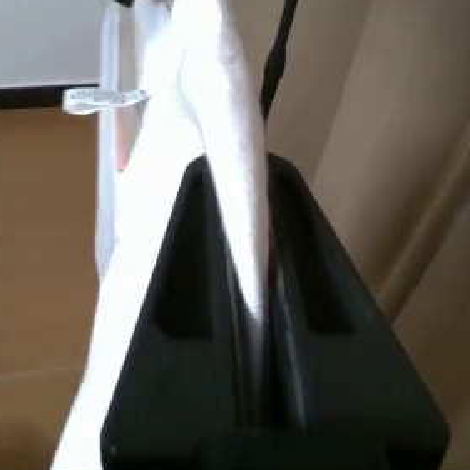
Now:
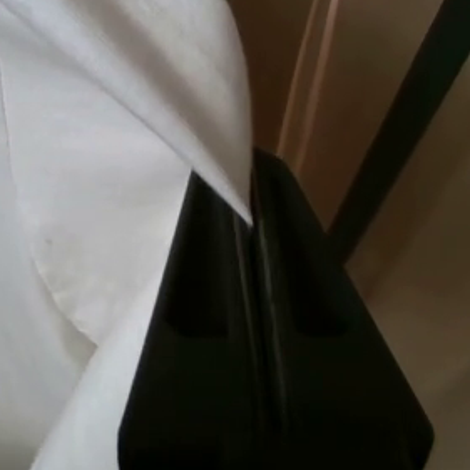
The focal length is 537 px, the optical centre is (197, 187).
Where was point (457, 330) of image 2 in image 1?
out of view
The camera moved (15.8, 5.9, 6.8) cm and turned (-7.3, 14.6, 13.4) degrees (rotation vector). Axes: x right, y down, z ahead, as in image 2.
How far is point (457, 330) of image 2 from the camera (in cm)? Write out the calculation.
In image 1: out of view, so can't triangulate
Estimated depth ≈ 61.1 cm
